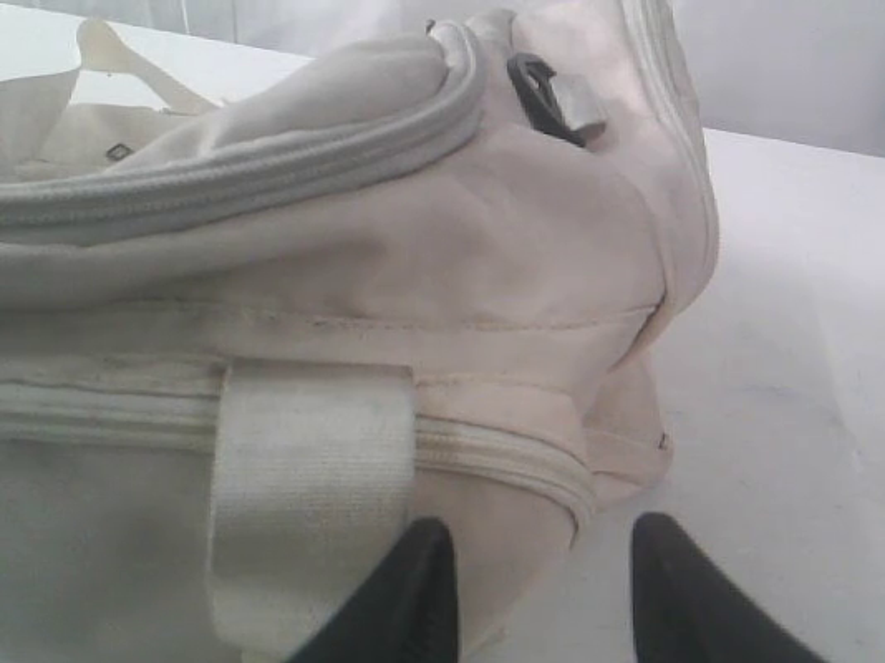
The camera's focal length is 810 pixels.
**how far forward must the claw go to be level with the webbing handle seen at column 307, row 481
Report lengths in cm. Return JSON.**
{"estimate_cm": 5.3}

**Determine if the webbing handle seen at column 307, row 481 is positioned left of the end effector. Return JSON.**
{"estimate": true}

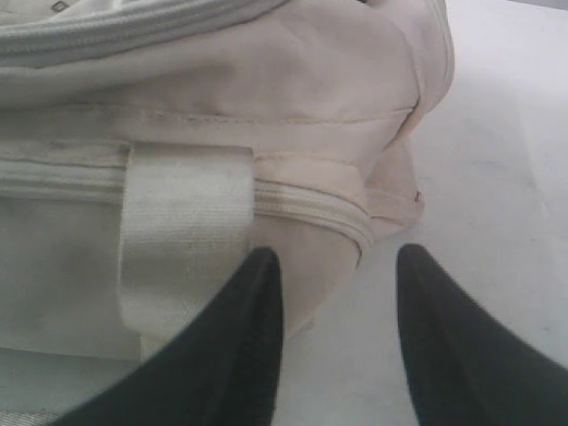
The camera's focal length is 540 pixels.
**how far forward must the claw go to be level with the webbing strap seen at column 183, row 223
Report lengths in cm. Return JSON.**
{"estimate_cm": 5.3}

**Determine if the webbing strap seen at column 183, row 223 is positioned left of the end effector. Return JSON.**
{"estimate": true}

